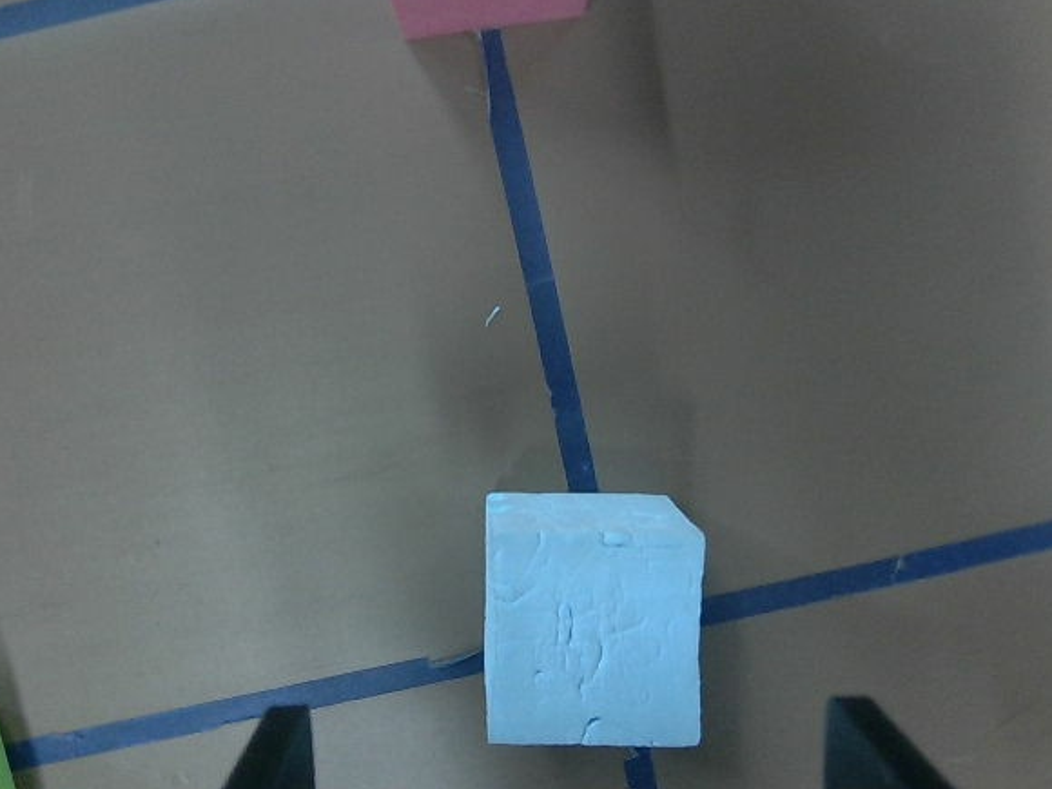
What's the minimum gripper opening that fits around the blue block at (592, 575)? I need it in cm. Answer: about 5.7 centimeters
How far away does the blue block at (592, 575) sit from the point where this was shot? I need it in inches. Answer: about 8.9 inches
